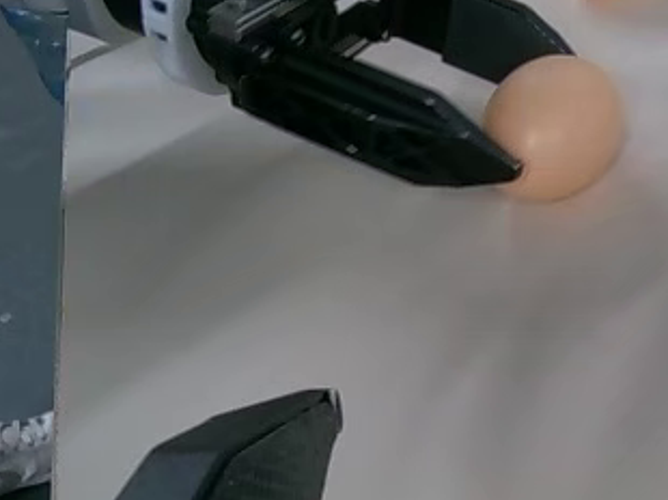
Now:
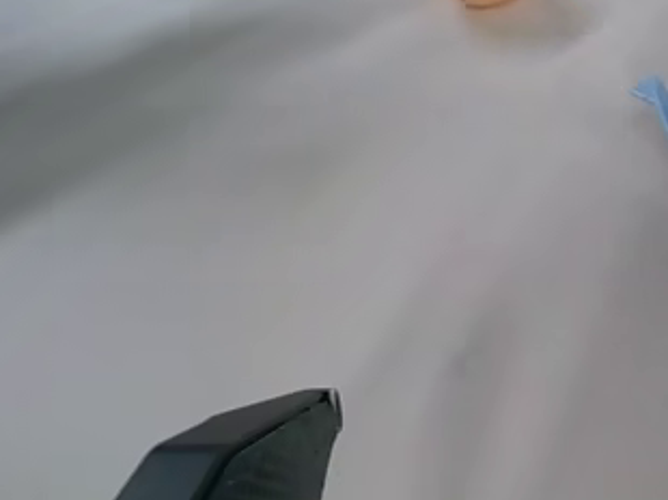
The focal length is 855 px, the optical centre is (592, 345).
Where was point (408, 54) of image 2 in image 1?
hidden
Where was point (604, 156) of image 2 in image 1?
out of view
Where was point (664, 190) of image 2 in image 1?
out of view
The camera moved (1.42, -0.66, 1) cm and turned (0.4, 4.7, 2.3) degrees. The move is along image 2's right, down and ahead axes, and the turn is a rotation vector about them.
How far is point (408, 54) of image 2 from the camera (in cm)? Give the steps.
Same point in image 1: hidden, so can't triangulate
Depth ~ 33.0 cm
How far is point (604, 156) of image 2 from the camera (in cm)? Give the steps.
Same point in image 1: out of view, so can't triangulate
Depth ~ 27.9 cm
